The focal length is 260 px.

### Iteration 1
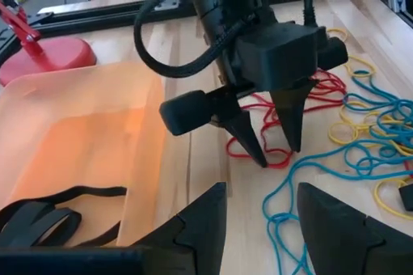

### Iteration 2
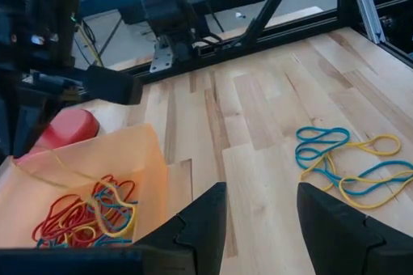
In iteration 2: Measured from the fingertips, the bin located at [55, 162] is 352 mm away.
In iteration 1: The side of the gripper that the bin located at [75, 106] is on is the left.
